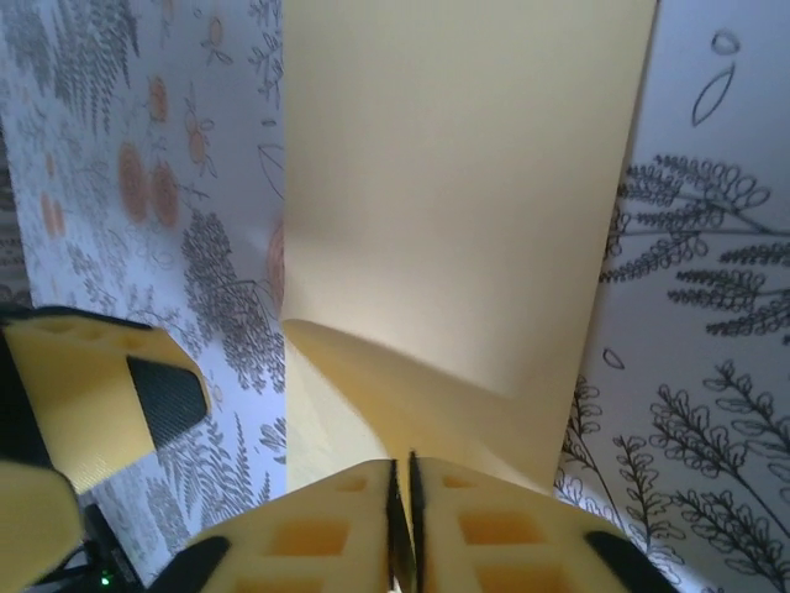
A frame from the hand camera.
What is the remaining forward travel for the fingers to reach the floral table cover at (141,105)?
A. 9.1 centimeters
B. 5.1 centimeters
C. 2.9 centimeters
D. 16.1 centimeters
D
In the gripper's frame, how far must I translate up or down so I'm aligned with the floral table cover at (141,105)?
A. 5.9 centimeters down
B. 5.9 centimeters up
B
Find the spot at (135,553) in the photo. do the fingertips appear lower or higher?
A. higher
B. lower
A
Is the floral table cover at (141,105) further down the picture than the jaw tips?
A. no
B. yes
A
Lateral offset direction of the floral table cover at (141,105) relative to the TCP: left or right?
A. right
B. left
B
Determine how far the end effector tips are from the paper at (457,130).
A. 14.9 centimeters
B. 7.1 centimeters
B
